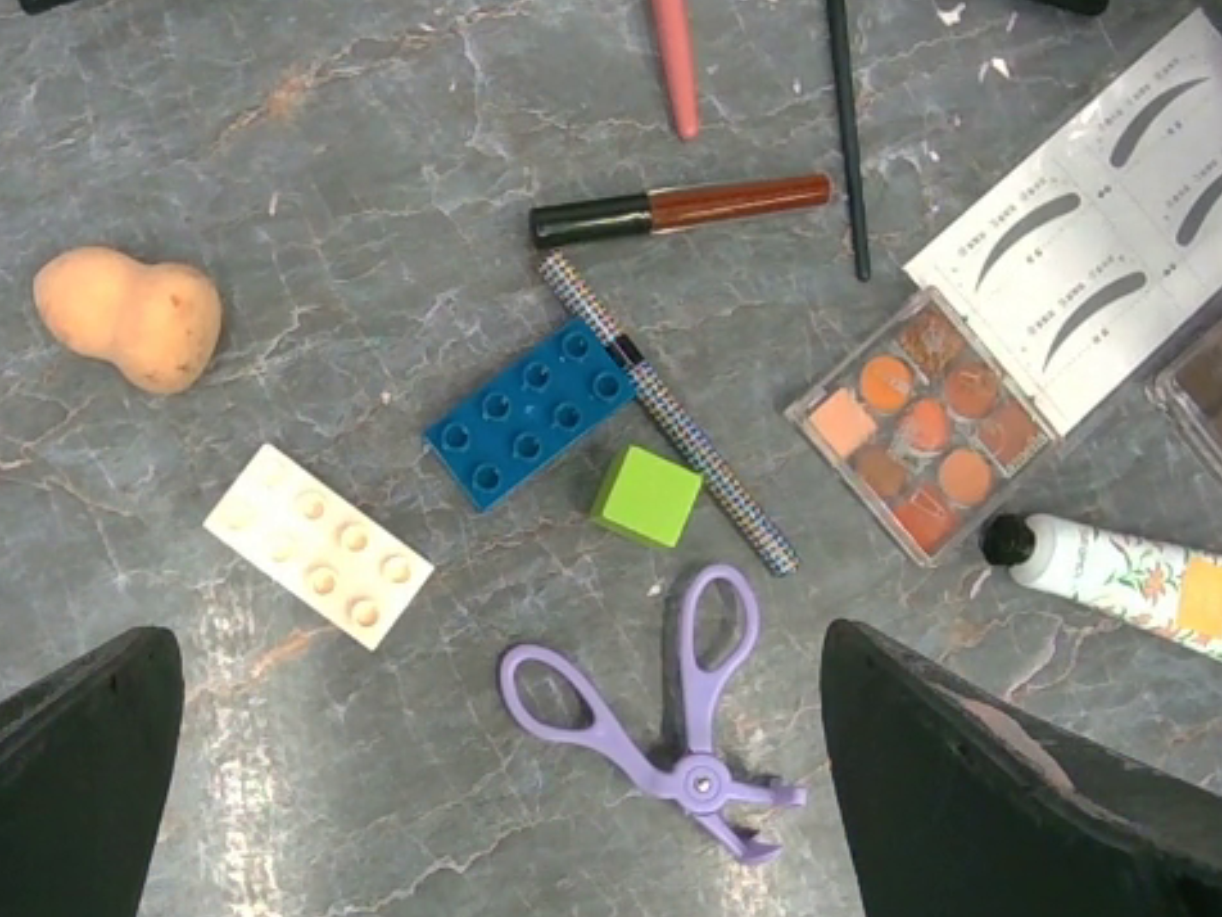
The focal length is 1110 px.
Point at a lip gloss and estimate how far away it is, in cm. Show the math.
Pixel: (648, 211)
Edge pixels: (530, 230), (829, 186)
Span in the image = √((829 - 530)² + (230 - 186)²) = 302 px
True span ≈ 10.2 cm
Depth = focal length × true span / span in the image = 1110 × 10.2 / 302 = 37.5 cm
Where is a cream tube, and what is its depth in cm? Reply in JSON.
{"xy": [1200, 597], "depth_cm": 36.9}
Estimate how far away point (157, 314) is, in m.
0.316
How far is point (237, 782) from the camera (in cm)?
34.4
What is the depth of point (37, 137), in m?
0.351
